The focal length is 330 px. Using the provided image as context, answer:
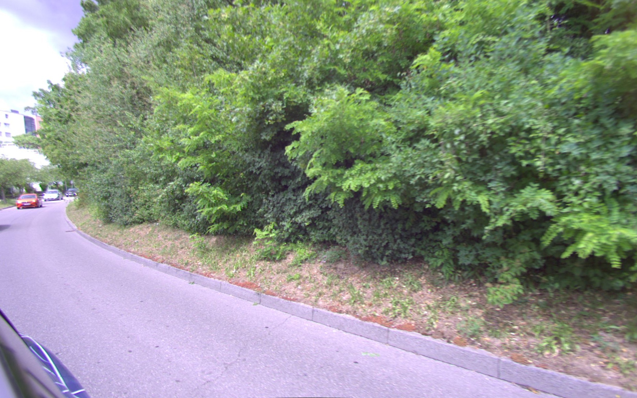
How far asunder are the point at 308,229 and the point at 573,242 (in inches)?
141

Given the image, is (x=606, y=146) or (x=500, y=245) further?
(x=500, y=245)

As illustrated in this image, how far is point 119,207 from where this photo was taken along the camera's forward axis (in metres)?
11.5

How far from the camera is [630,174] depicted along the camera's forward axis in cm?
223

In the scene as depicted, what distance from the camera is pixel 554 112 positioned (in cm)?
248

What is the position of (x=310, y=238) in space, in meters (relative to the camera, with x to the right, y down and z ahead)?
(-0.05, 0.66, 5.47)

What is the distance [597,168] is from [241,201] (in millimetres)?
5197

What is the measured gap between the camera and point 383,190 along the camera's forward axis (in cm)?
359

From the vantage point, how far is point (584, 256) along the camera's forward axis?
3.06m

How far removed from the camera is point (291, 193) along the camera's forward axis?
17.9ft

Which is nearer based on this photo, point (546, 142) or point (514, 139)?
point (514, 139)

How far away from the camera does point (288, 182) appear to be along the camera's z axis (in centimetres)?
550

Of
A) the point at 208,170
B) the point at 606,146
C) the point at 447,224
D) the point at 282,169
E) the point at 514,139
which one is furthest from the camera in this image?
the point at 208,170

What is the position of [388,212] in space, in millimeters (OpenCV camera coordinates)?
(988, 185, 4402)

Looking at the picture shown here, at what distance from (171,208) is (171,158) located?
60.3 inches

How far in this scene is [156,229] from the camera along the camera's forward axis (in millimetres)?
9399

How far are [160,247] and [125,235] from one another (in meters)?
2.91

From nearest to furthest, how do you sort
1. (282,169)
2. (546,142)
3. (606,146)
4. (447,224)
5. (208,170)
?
1. (606,146)
2. (546,142)
3. (447,224)
4. (282,169)
5. (208,170)

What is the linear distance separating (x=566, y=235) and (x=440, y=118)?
1.53 metres

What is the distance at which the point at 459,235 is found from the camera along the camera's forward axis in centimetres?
343

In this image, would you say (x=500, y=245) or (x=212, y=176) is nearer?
(x=500, y=245)

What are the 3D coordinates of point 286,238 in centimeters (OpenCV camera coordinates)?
(-47, 68, 572)

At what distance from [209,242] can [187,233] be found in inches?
54.2
